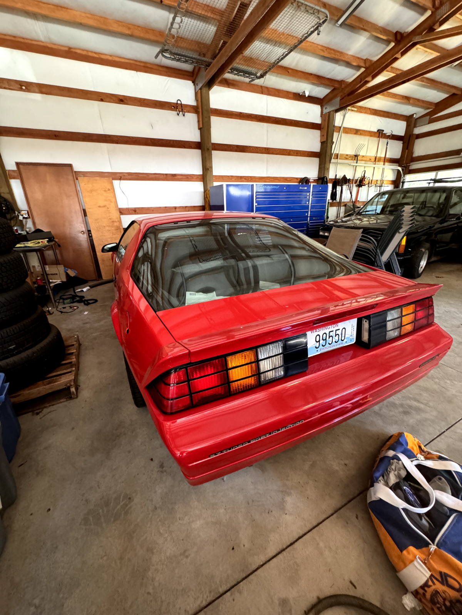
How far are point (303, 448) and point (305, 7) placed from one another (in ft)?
19.1

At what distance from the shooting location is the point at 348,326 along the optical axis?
119cm

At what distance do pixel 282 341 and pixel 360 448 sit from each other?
1035mm

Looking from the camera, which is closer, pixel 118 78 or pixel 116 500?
pixel 116 500

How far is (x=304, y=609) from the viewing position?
897mm

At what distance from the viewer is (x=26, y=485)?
1.34 metres

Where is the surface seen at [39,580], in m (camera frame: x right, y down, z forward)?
(-0.75, 1.07, 0.98)

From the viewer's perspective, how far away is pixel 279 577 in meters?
0.98

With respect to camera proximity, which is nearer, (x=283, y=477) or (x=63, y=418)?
(x=283, y=477)

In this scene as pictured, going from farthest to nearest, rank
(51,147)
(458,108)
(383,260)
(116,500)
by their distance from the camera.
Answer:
(458,108)
(51,147)
(383,260)
(116,500)

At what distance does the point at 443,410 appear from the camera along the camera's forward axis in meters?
1.77

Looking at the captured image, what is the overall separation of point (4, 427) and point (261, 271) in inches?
68.3

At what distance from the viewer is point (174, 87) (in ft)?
17.9

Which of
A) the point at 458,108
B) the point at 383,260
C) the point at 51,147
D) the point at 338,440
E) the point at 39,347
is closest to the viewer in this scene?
the point at 338,440

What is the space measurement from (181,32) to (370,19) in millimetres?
3640

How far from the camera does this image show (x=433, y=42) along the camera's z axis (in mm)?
5637

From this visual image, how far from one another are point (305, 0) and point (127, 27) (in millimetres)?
2861

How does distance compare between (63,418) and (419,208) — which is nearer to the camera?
(63,418)

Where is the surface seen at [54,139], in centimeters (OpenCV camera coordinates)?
(-336, -320, 474)

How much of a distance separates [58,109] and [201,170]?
9.66ft

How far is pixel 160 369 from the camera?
0.86 m

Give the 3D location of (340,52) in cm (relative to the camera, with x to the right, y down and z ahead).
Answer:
(243, -564, 550)

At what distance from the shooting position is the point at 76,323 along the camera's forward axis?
3.31 metres
